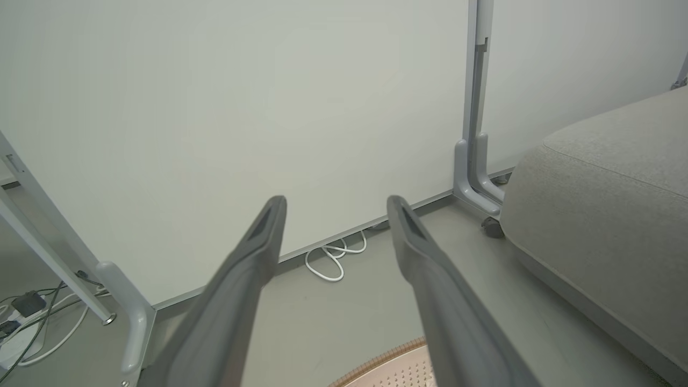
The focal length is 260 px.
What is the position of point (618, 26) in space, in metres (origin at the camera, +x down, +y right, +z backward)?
(-0.519, 0.892, -0.794)

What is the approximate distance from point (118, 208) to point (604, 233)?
875 millimetres

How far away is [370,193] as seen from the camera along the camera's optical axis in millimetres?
738

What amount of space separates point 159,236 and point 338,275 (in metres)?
0.450

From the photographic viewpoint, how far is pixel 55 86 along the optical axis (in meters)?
0.409

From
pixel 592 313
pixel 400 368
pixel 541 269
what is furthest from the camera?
pixel 541 269

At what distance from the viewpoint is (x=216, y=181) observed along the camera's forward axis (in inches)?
22.58

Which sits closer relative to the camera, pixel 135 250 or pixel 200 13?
pixel 200 13

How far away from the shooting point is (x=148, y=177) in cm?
52.1

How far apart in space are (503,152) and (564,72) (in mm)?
302

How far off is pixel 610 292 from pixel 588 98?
2.702 ft

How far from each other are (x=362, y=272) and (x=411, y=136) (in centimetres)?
39.6

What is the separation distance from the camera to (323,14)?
1.665 ft

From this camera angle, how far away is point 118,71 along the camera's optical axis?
433 mm

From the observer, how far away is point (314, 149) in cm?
62.2

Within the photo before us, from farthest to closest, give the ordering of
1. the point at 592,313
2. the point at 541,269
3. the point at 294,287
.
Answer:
the point at 294,287
the point at 541,269
the point at 592,313

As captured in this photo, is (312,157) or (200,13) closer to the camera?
(200,13)

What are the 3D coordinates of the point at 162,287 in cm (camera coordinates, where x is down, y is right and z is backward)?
(25.4, -45.1, -63.7)

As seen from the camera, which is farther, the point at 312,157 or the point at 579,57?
the point at 579,57

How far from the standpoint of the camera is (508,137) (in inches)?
33.28

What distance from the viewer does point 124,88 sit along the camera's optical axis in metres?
0.447

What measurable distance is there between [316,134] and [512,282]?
23.01 inches

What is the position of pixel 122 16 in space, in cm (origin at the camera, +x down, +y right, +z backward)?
(-27.5, -35.9, -40.5)
